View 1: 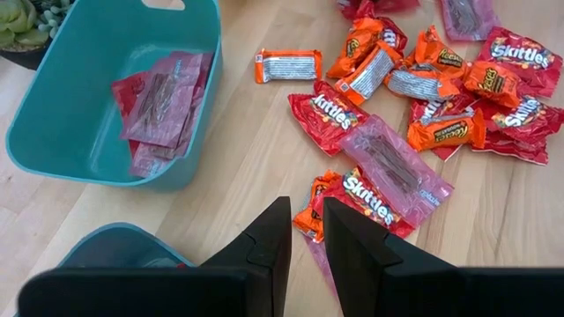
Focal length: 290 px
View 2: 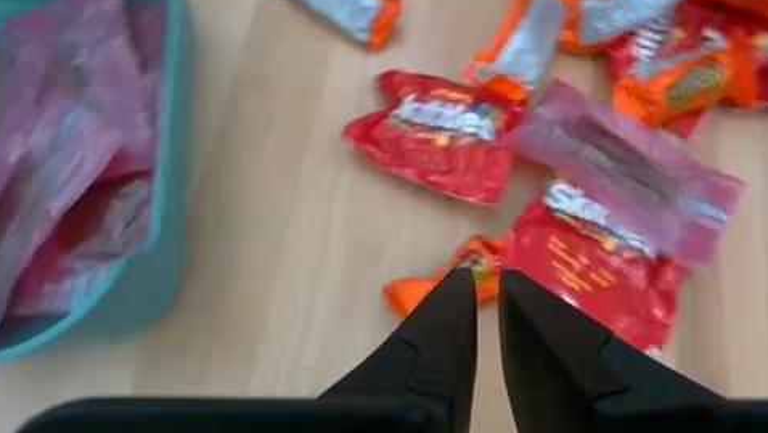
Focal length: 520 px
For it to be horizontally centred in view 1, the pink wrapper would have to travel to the left.
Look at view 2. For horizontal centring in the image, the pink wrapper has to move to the left.
